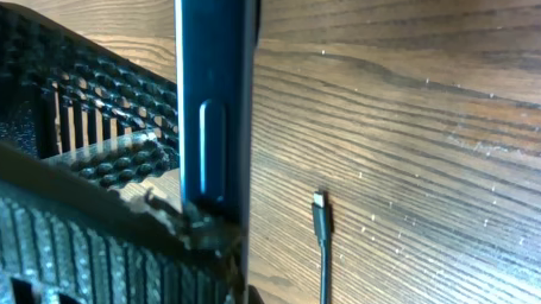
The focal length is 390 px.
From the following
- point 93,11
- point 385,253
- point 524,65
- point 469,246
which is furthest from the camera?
point 93,11

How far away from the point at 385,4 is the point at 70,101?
0.131 meters

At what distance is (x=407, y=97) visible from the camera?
0.570 feet

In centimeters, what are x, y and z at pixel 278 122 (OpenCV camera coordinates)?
(0.4, -1.8, 23.9)

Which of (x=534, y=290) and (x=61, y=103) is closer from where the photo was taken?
(x=61, y=103)

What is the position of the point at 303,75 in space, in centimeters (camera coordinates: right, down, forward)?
(1.7, -4.1, 21.4)

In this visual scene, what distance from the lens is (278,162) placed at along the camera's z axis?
24.9 cm

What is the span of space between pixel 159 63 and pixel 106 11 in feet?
0.394

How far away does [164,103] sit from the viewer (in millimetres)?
118

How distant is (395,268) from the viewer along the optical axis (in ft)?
0.664

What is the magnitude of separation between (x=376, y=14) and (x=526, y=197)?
0.092m

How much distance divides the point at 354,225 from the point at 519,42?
4.49 inches

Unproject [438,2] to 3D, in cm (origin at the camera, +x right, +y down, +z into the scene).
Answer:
(6.3, -5.6, 15.4)

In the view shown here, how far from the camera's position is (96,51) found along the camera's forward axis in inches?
4.42

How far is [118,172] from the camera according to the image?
0.121 m

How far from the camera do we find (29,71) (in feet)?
0.366

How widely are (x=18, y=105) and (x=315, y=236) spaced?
180mm

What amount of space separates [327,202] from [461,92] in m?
0.096

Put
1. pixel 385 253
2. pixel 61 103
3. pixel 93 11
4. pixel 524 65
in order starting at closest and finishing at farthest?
pixel 61 103 → pixel 524 65 → pixel 385 253 → pixel 93 11

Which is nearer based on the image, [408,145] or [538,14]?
[538,14]

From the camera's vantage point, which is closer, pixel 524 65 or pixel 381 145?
pixel 524 65

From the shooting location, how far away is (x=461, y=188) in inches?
6.56

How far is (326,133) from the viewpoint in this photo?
213mm
